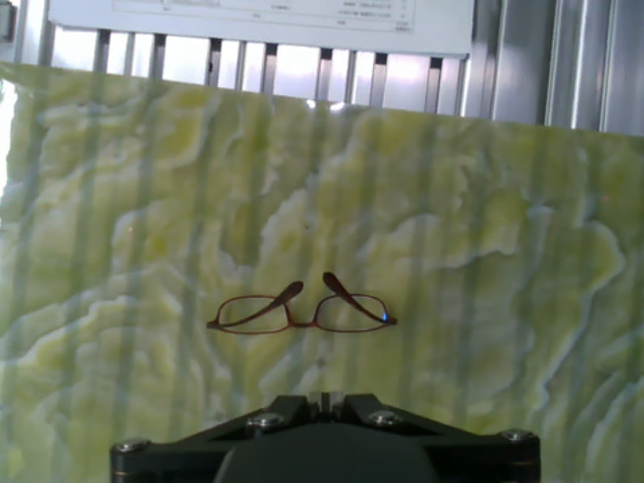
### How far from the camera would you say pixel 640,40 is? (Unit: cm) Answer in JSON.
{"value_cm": 43.6}

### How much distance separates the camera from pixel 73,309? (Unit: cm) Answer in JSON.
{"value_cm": 43.6}

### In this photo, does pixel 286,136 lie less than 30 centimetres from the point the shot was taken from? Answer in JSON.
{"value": false}

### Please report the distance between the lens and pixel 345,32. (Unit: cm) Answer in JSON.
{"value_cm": 43.6}

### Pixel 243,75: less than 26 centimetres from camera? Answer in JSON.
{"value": false}

